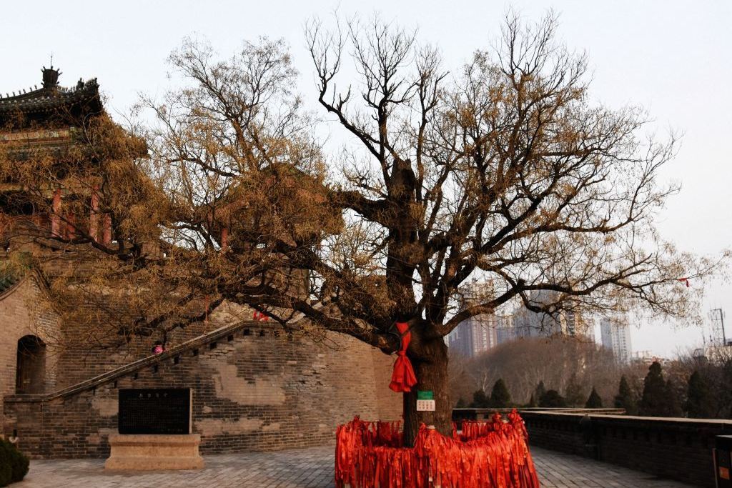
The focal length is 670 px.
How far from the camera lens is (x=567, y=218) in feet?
36.7

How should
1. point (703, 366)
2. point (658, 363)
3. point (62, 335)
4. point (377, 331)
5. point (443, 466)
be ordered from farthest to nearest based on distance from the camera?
point (703, 366)
point (658, 363)
point (62, 335)
point (377, 331)
point (443, 466)

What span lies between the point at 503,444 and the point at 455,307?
2286 millimetres

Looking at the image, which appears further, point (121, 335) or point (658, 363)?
point (658, 363)

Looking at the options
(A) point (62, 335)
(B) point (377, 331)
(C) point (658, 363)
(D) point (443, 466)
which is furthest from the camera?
(C) point (658, 363)

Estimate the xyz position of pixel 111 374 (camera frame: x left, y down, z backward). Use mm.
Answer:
(6563, 3351, -17188)

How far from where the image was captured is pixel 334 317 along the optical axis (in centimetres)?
1133

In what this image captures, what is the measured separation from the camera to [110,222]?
11.4m

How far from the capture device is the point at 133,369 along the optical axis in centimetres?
1708

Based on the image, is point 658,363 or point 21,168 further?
point 658,363

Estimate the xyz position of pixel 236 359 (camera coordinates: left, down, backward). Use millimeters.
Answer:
(3513, 3153, -18172)

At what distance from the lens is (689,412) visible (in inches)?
1059

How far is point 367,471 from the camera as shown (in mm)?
10578

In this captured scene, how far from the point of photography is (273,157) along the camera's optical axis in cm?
1130

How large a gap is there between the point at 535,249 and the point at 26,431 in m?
12.8

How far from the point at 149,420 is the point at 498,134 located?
373 inches

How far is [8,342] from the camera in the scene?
698 inches

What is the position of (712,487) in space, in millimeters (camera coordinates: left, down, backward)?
(-5417, 3813, -10438)

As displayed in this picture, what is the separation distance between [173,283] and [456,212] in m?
4.69

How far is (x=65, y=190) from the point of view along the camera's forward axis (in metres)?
12.9

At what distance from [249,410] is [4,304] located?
7072mm

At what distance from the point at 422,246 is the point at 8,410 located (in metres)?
11.4

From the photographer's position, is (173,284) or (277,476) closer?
(173,284)
